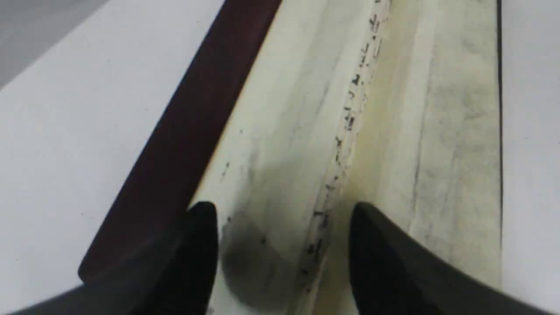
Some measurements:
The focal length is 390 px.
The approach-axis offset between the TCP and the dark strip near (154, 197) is 2.2 cm.
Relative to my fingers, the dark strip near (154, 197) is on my left.
